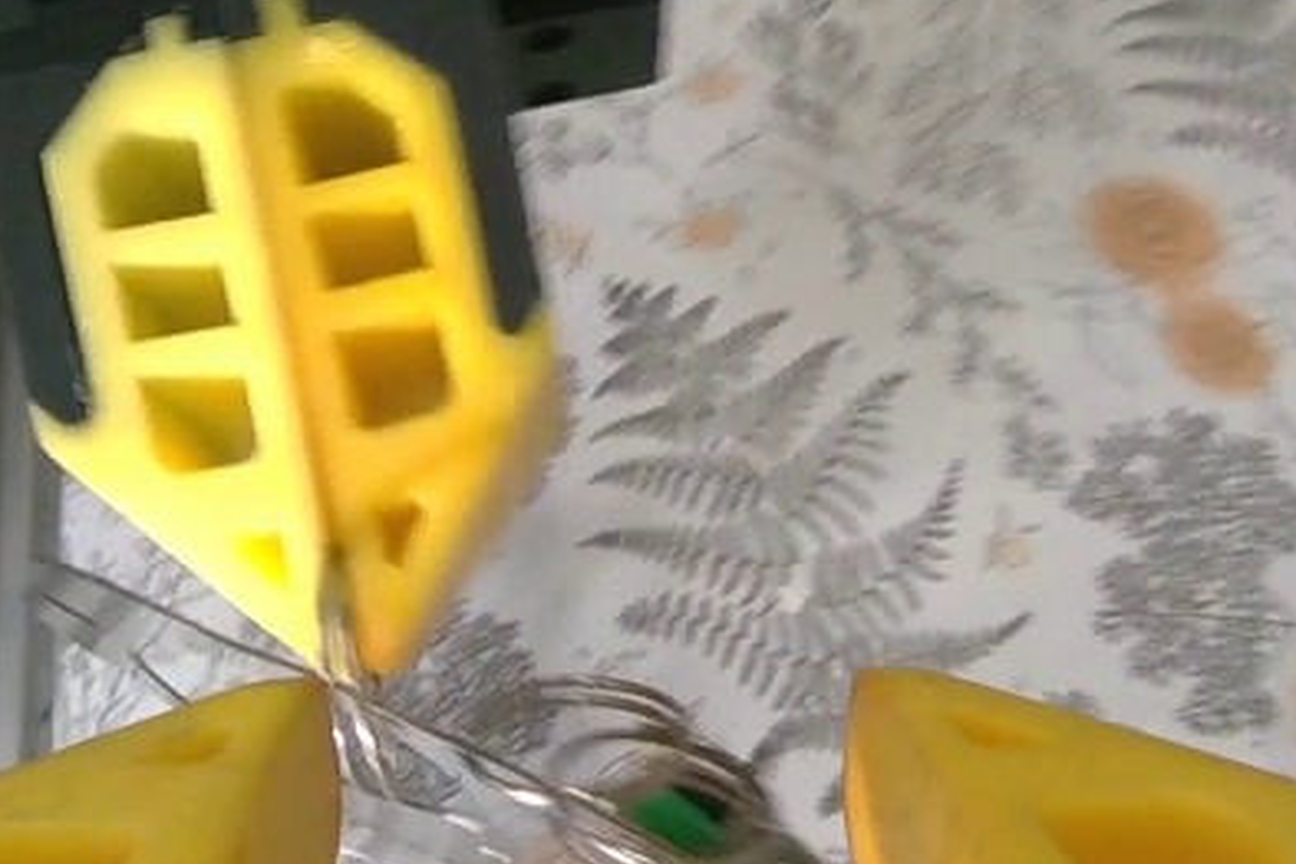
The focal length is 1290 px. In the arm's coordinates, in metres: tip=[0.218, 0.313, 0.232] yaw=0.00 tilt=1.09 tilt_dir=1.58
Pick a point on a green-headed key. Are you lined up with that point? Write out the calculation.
Green-headed key: at (667, 809)
Spot straight below the gripper: below the image
Gap right in the image ≈ 0.012 m
Gap up in the image ≈ 0.047 m
Image right, in the arm's axes = (cos(yaw), sin(yaw)) = (cos(0.00), sin(0.00)) = (1.000, 0.000)
Image up, in the arm's axes = (-sin(yaw), cos(yaw)) = (0.000, 1.000)
Move = gap right · image right + gap up · image up = 0.012 · (1.000, 0.000) + 0.047 · (0.000, 1.000) = (0.012, 0.047) m
Target = tip + move = (0.218, 0.313) + (0.012, 0.047) = (0.230, 0.360) m
Length of the move = √(0.012² + 0.047²) = 0.049 m
Lined up (within 0.02 m)? 0.049 ≥ 0.02, so no
